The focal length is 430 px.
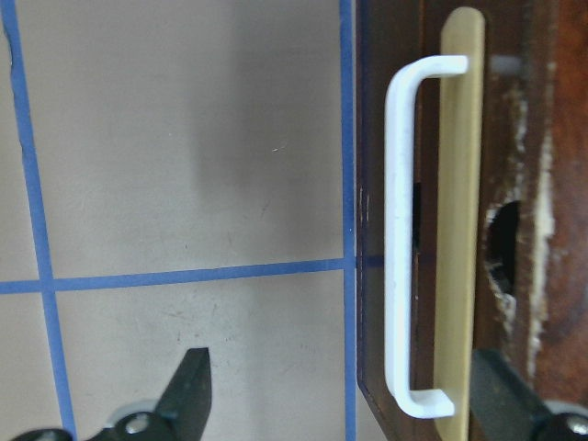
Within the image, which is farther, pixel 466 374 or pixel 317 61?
pixel 317 61

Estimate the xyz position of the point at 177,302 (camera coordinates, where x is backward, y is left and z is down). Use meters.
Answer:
(-0.358, 0.103, 0.069)

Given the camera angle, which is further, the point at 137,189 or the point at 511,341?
the point at 137,189

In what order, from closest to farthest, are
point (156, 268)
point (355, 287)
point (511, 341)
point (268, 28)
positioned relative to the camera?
point (511, 341) < point (268, 28) < point (156, 268) < point (355, 287)

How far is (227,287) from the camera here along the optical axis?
36.2 cm

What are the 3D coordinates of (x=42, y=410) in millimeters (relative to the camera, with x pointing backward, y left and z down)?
(-360, 218, 161)

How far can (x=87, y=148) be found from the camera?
1.059 feet

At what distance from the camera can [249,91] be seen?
33.2 centimetres

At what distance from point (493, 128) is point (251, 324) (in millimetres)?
266

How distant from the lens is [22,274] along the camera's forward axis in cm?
33.4

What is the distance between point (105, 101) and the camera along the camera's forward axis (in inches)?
12.51

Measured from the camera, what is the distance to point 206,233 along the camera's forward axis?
350 millimetres

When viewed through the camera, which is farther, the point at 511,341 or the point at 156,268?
the point at 156,268

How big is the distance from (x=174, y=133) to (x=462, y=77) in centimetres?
22.2

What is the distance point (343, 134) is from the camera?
34.9 cm

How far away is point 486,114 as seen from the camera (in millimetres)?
175

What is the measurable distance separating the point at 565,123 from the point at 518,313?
0.243 feet

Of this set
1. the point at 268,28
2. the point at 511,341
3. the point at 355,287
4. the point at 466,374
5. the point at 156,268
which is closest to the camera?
the point at 511,341

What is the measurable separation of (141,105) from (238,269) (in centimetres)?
14.9

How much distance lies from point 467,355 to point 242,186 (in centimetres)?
21.4

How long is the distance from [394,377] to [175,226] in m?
0.212

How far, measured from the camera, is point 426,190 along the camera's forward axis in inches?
8.73

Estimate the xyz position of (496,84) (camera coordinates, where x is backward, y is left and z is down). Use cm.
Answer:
(-16.8, -7.6, -5.3)
